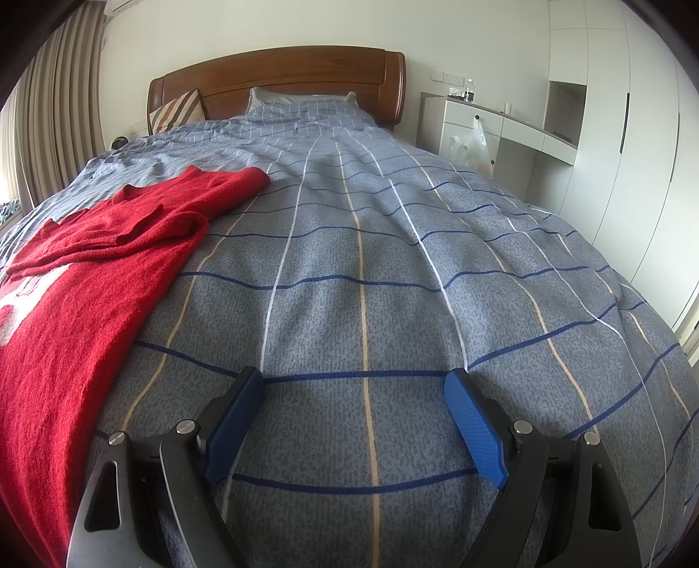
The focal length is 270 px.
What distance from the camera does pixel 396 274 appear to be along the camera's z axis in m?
0.15

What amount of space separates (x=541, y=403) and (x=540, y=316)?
0.166 ft

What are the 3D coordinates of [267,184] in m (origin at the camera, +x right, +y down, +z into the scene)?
(-0.090, -0.122, 0.254)

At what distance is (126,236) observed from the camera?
5.64 inches

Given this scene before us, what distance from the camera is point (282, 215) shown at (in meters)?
0.20

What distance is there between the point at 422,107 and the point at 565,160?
109.4 centimetres

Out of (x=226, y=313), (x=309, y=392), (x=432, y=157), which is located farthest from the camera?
(x=432, y=157)

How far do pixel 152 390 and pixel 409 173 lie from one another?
1.002ft

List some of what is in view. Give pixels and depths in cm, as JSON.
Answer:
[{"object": "wooden headboard", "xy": [280, 74], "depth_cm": 116.5}, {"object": "white desk", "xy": [494, 127], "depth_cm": 118.6}]

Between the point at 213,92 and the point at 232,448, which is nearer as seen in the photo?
the point at 232,448

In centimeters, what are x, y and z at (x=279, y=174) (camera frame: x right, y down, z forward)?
(-8.5, -14.4, 27.9)

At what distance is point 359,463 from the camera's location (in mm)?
71

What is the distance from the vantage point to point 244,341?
0.10m

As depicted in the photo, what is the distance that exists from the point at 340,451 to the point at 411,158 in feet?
1.11

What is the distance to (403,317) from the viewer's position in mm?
121

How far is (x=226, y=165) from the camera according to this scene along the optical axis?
1.110 feet

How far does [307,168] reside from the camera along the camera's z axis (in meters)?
0.30

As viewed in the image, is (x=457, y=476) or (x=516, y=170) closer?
(x=457, y=476)
